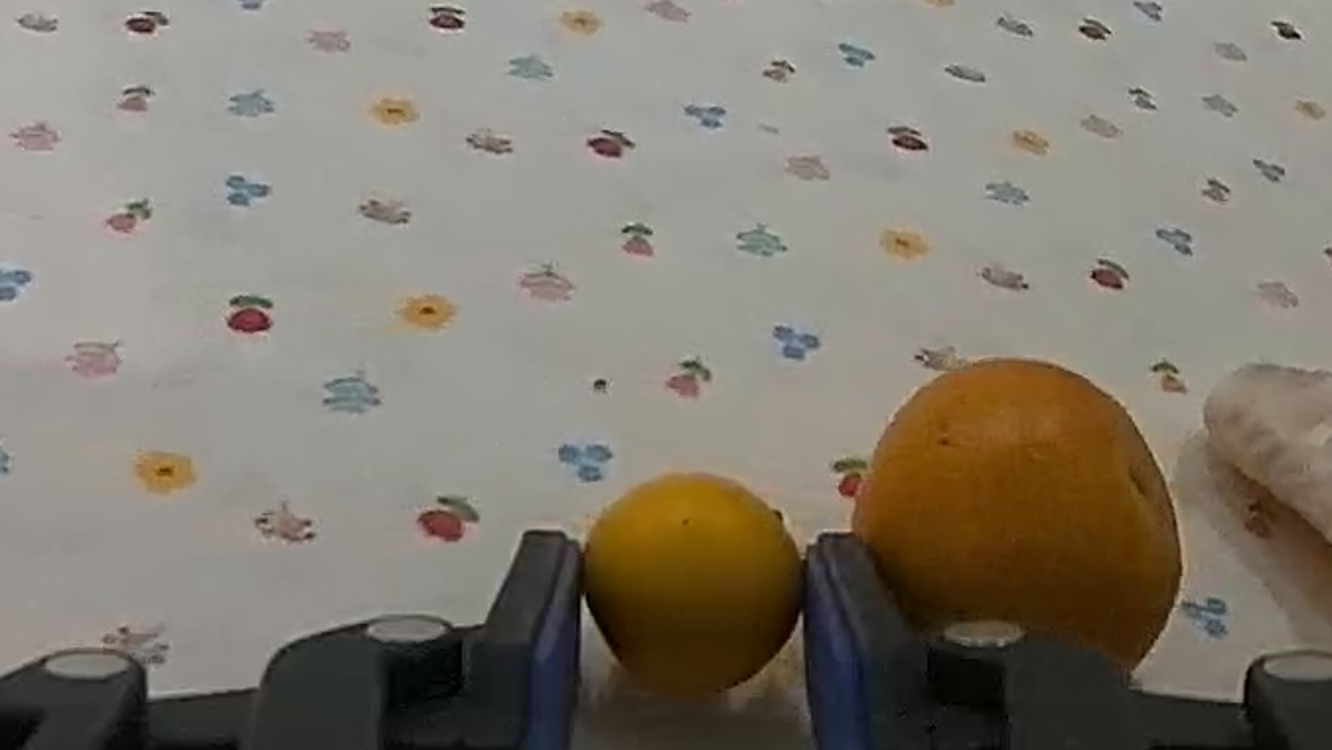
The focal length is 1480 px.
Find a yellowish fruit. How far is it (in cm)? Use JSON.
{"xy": [1007, 492], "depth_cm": 15.5}
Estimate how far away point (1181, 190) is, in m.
0.283
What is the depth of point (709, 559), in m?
0.150
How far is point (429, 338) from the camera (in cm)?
21.5
